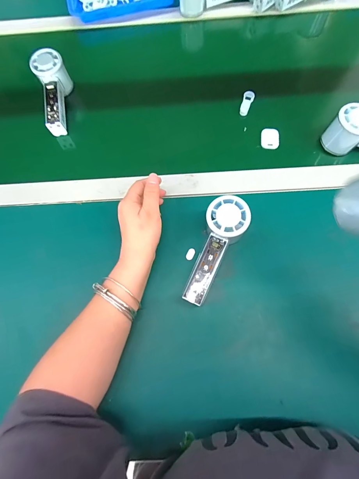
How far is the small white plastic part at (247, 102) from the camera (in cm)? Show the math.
Opposite edges: (250, 90), (243, 117)
Actual size ≈ 5.1 cm
Size in pixels = √((250 - 243)² + (117 - 90)²) = 28 px
Focal length ≈ 250 px
Distance = focal length × actual size / size in pixels = 250 × 5.1 / 28 = 45.5 cm
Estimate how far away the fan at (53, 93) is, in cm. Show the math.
Opposite edges: (43, 48), (67, 135)
Actual size ≈ 17.2 cm
Size in pixels = √((67 - 43)² + (135 - 48)²) = 90 px
Distance = focal length × actual size / size in pixels = 250 × 17.2 / 90 = 47.8 cm
